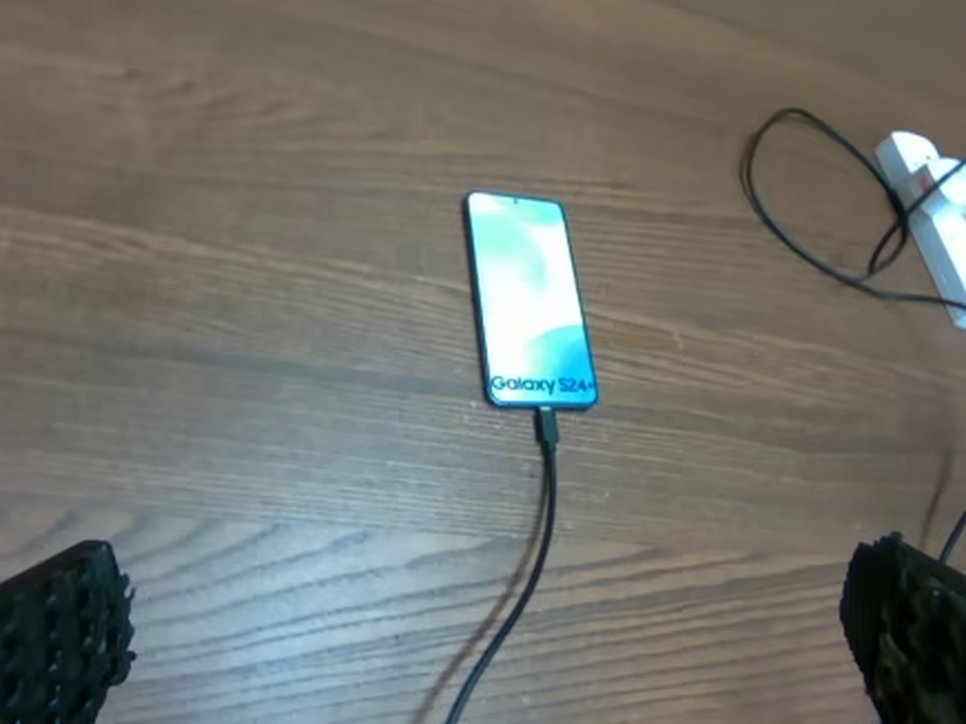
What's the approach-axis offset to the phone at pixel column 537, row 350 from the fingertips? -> 33 cm in the pointing direction.
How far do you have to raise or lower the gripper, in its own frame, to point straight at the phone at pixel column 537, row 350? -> Shift 14 cm down.
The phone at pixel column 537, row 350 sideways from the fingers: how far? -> It's 4 cm to the right.
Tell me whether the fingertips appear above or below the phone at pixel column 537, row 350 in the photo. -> In the photo, the fingertips are below the phone at pixel column 537, row 350.
